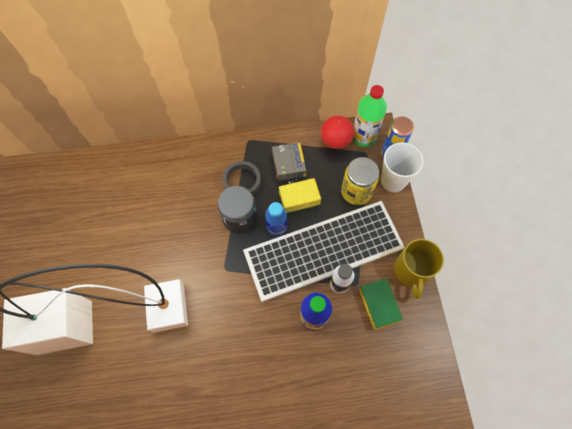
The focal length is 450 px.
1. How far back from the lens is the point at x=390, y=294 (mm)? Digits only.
1004
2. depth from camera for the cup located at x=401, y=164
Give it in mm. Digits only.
1125
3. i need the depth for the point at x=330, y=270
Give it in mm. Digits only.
1038
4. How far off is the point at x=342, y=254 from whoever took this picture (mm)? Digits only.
1053
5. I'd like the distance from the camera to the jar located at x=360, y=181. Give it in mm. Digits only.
1018
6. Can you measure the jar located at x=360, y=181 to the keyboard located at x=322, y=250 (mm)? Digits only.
183
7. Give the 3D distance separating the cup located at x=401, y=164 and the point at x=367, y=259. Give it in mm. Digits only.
260
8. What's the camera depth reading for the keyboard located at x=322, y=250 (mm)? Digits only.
1057
